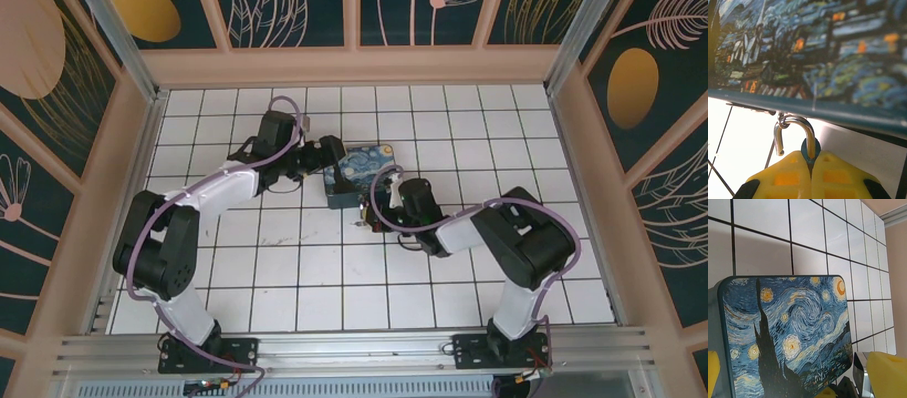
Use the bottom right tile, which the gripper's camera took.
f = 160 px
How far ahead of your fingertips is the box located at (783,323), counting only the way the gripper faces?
About 6 cm along the axis.

